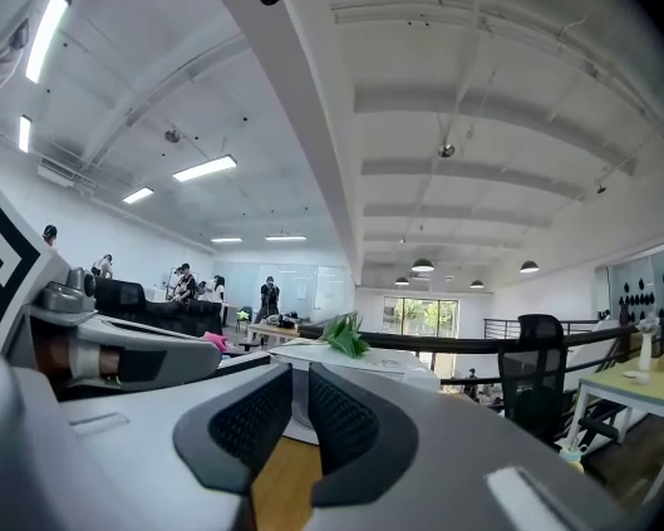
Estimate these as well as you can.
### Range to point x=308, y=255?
18.9 feet

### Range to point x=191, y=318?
4.6 feet

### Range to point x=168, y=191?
11.6 feet

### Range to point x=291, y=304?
17.4 feet

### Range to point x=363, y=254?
20.4 feet

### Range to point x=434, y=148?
8.9 feet

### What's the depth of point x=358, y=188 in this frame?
12.1 feet

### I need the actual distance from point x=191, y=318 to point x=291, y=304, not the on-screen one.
12.9 feet

